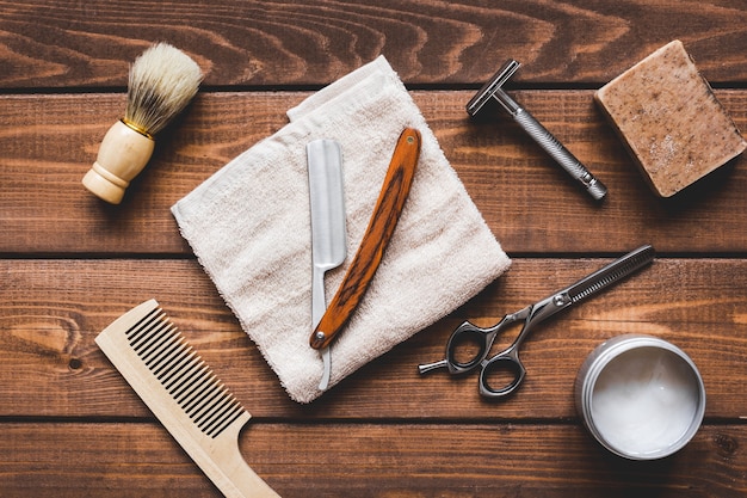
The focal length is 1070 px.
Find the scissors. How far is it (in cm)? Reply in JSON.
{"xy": [530, 319], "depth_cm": 66.7}
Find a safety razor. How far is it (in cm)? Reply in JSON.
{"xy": [535, 129], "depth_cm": 66.1}
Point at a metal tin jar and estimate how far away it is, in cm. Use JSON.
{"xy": [640, 397], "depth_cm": 65.6}
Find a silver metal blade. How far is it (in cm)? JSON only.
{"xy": [326, 227], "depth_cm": 66.0}
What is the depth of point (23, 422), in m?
0.683
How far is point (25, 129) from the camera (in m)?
0.678
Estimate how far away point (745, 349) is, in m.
0.680
